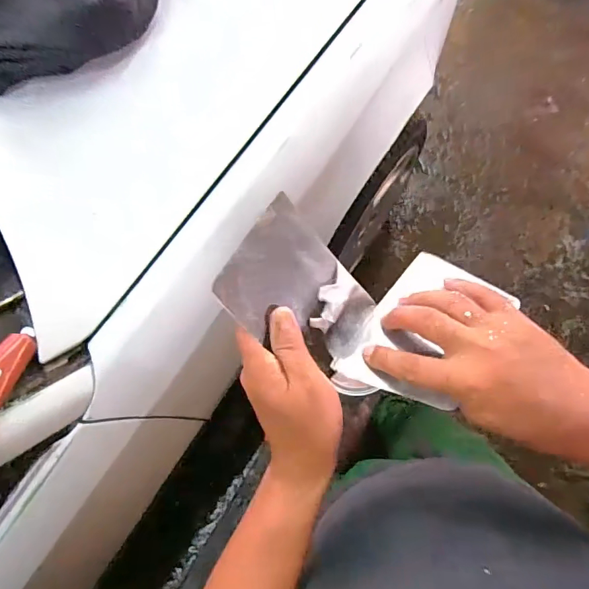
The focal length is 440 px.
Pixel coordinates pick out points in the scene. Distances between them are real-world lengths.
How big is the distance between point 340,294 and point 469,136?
1.497 meters

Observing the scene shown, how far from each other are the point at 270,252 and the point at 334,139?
0.501m

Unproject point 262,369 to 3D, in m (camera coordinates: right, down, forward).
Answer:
(-0.023, 0.054, 0.317)

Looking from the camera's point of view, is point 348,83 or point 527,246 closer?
point 348,83

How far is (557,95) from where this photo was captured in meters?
1.587

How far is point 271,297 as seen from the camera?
13.04 inches

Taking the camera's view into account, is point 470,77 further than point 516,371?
Yes

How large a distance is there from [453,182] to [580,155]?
17.59 inches

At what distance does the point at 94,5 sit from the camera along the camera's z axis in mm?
628

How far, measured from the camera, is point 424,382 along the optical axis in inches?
12.37

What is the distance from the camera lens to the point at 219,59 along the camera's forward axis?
30.96 inches

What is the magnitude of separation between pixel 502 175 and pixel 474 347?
1478 millimetres

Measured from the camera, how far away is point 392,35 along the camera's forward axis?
2.691 ft

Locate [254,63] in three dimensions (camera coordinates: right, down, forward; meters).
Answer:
(-0.073, -0.426, 0.821)

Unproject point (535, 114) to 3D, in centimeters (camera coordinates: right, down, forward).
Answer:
(87.7, -65.7, 162.4)

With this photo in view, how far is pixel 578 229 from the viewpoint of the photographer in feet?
5.147

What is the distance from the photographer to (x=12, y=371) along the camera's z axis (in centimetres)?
52.1

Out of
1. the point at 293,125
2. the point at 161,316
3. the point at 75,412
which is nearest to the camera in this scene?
the point at 75,412

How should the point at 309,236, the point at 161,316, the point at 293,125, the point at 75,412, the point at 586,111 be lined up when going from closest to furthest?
1. the point at 309,236
2. the point at 75,412
3. the point at 161,316
4. the point at 293,125
5. the point at 586,111

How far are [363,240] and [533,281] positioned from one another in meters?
0.710

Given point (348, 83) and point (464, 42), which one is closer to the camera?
point (348, 83)

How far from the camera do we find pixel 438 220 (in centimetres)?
156.0

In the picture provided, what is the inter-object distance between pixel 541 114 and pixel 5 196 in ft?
5.649
